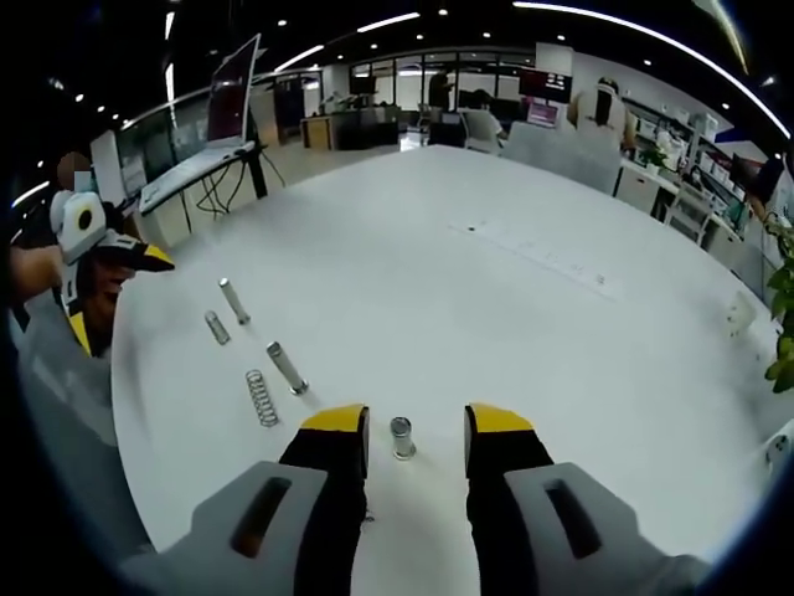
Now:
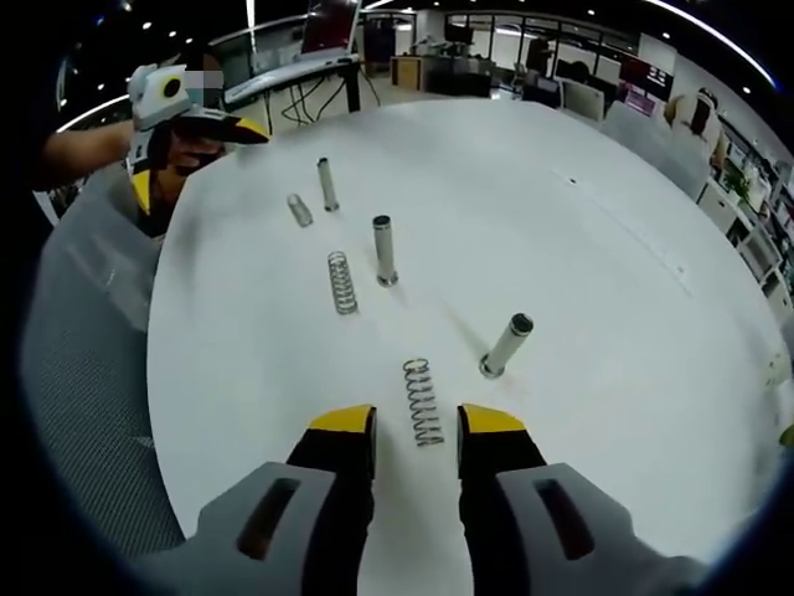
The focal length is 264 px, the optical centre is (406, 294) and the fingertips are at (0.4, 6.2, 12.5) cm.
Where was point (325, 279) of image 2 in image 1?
[247, 396]
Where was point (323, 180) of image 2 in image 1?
[230, 300]
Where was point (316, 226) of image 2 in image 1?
[233, 342]
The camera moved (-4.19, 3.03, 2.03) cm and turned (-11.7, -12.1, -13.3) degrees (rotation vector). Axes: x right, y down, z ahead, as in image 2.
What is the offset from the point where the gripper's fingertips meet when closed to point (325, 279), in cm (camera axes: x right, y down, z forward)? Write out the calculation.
Match in image 1: (247, 396)
Lens distortion: too large to triangulate
Depth: about 20.6 cm
Right of the camera: about -6.6 cm
Down from the camera: about -1.1 cm
From the fingertips = (right, down, depth) - fingertips = (-6.6, -1.1, 20.6) - (0.4, 6.2, 12.5) = (-7.0, -7.3, 8.1) cm
Between the fingers? no
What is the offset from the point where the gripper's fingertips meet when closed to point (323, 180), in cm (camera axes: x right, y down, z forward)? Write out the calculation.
Match in image 1: (230, 300)
Lens distortion: too large to triangulate
Depth: about 23.4 cm
Right of the camera: about -8.2 cm
Down from the camera: about -11.2 cm
From the fingertips = (right, down, depth) - fingertips = (-8.2, -11.2, 23.4) - (0.4, 6.2, 12.5) = (-8.6, -17.4, 10.9) cm
Between the fingers? no
